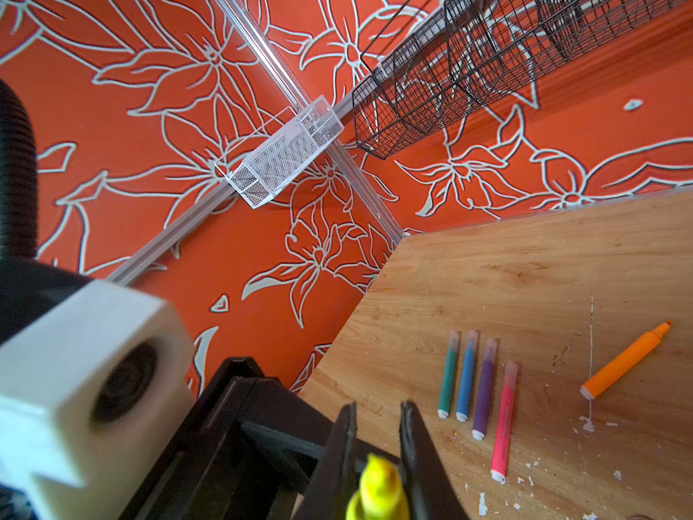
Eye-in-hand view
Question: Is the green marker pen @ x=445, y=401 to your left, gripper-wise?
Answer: No

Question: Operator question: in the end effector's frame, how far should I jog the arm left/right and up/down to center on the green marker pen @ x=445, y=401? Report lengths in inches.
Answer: It's 3.9 in to the right and 11.2 in down in the gripper's frame.

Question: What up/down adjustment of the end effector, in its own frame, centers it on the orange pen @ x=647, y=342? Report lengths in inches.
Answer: The TCP, moving up or down in the end effector's frame to center on the orange pen @ x=647, y=342, needs to go 5.5 in down.

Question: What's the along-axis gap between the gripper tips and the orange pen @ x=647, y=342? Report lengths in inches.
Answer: It's 7.0 in.

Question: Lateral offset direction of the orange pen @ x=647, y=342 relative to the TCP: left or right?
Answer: Right for the orange pen @ x=647, y=342.

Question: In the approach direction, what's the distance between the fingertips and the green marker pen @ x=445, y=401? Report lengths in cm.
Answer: Something like 22.3 cm.

